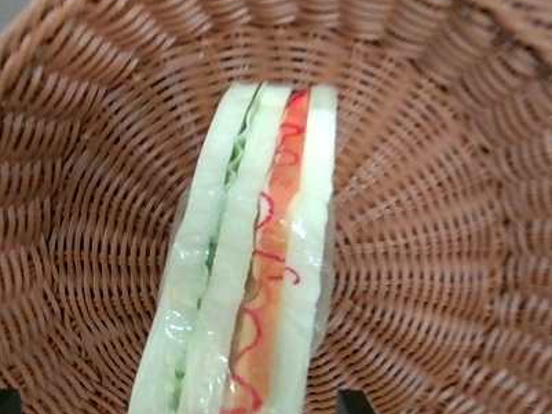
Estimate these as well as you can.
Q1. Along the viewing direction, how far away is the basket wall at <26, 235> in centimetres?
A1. 24.3 cm

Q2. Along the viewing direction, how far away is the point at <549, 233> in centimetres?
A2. 23.9 cm

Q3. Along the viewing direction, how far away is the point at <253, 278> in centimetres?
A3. 17.3 cm

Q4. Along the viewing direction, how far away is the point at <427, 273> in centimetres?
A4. 25.8 cm

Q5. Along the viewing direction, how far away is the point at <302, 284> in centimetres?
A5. 17.7 cm

